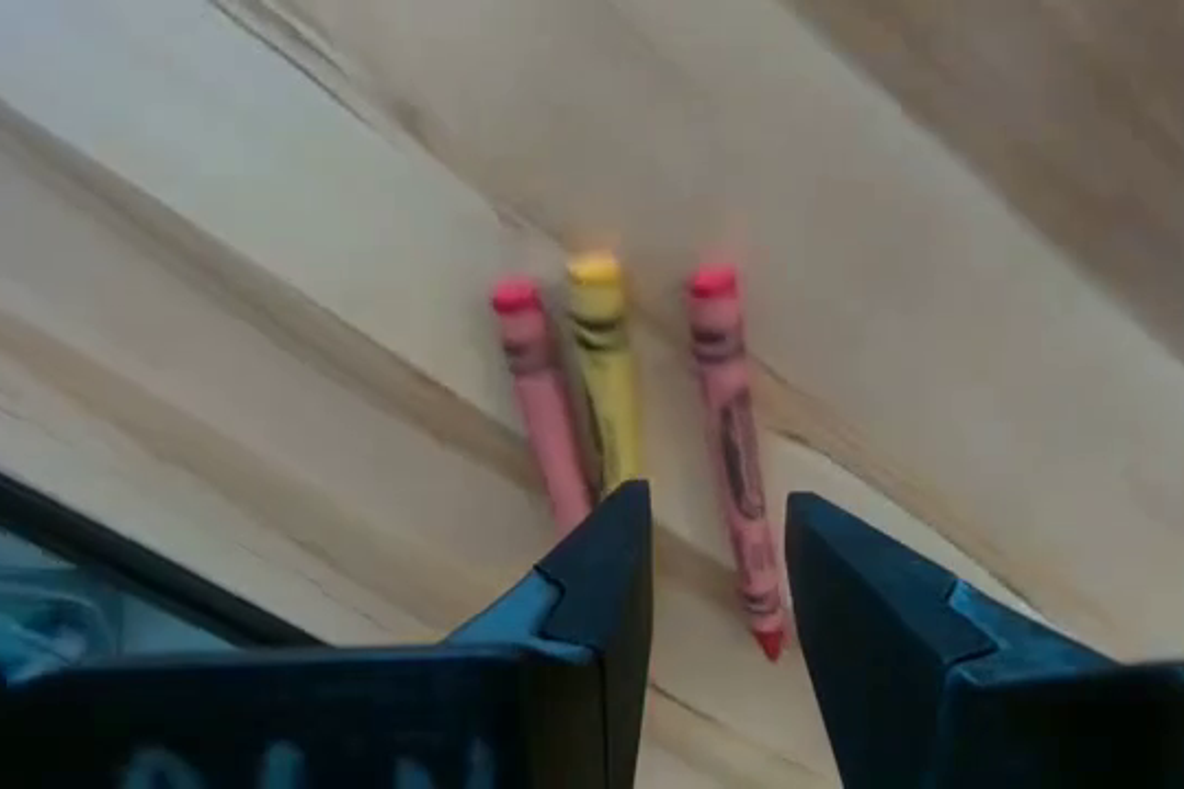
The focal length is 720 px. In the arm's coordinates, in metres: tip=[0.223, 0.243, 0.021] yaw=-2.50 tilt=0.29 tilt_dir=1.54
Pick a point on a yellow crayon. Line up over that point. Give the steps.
Yellow crayon: pixel (595, 272)
Spot straight below the gripper: (751, 424)
Error right in the picture ~ -0.028 m
Error up in the picture ~ 0.028 m
Picture right, in the arm's axes = (cos(yaw), sin(yaw)) = (cos(-2.50), sin(-2.50)) = (-0.801, -0.598)
Picture up, in the arm's axes = (-sin(yaw), cos(yaw)) = (0.598, -0.801)
Move = error right * picture right + error up * picture up = -0.028 * (-0.801, -0.598) + 0.028 * (0.598, -0.801) = (0.039, -0.006) m
Goal = tip + move = (0.223, 0.243) + (0.039, -0.006) = (0.262, 0.237) m
Distance to move = sqrt(0.039**2 + (-0.006)**2) = 0.039 m
Lined up to begin with (within 0.02 m)? 0.039 >= 0.02, so no
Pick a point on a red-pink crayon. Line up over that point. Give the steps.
Red-pink crayon: pixel (715, 310)
Spot straight below the gripper: (751, 424)
Error right in the picture ~ -0.008 m
Error up in the picture ~ 0.022 m
Picture right, in the arm's axes = (cos(yaw), sin(yaw)) = (cos(-2.50), sin(-2.50)) = (-0.801, -0.598)
Picture up, in the arm's axes = (-sin(yaw), cos(yaw)) = (0.598, -0.801)
Move = error right * picture right + error up * picture up = -0.008 * (-0.801, -0.598) + 0.022 * (0.598, -0.801) = (0.020, -0.013) m
Goal = tip + move = (0.223, 0.243) + (0.020, -0.013) = (0.243, 0.230) m
Distance to move = sqrt(0.020**2 + (-0.013)**2) = 0.024 m
Lined up to begin with (within 0.02 m)? 0.024 >= 0.02, so no
